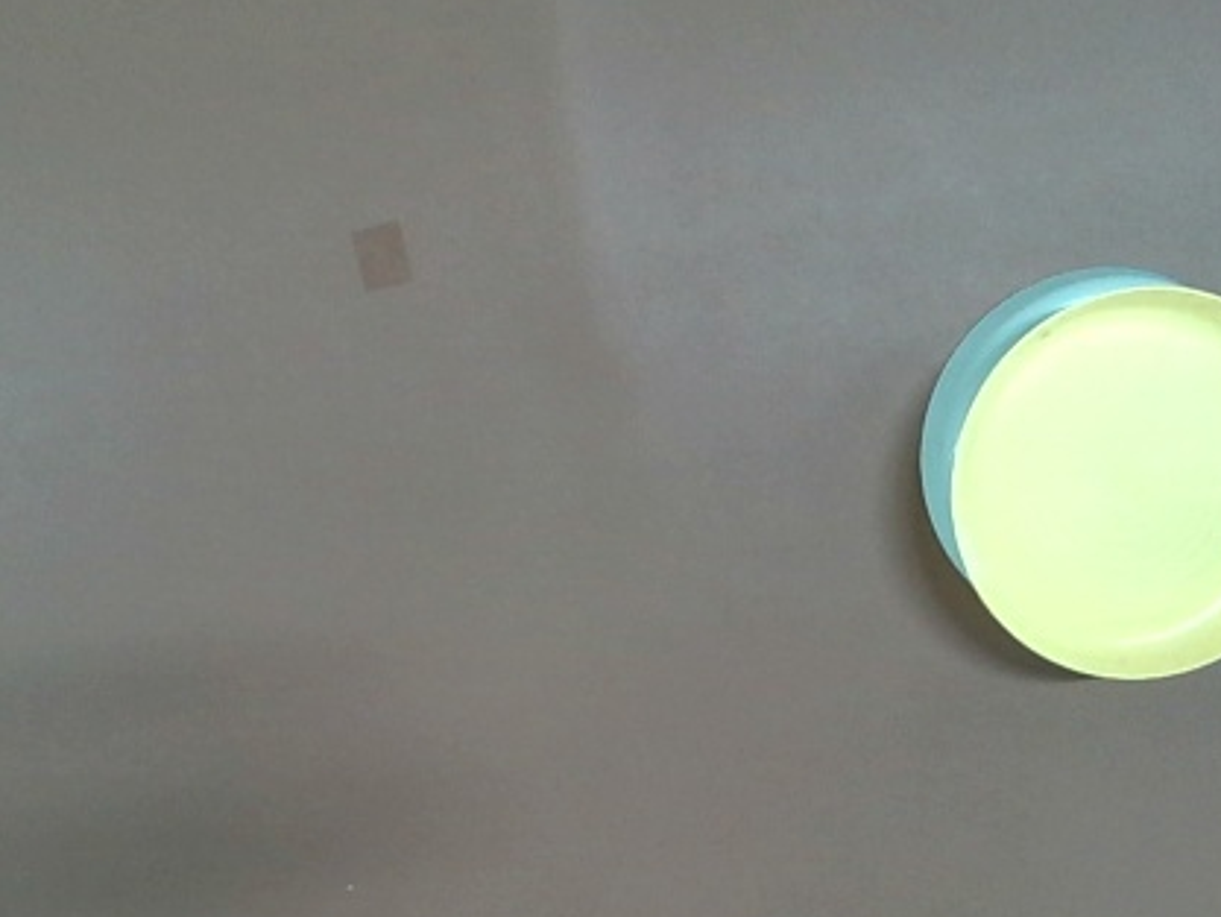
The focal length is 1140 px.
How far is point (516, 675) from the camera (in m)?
0.573
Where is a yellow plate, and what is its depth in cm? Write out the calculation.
Position in the image: (1143, 467)
Endpoints: (1086, 306), (1205, 662)
Size in the image = √((1205 - 1086)² + (662 - 306)²) = 375 px
Real size ≈ 18.4 cm
Depth = focal length × real size / size in the image = 1140 × 18.4 / 375 = 55.9 cm
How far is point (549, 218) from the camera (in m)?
0.549
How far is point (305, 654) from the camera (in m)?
0.571
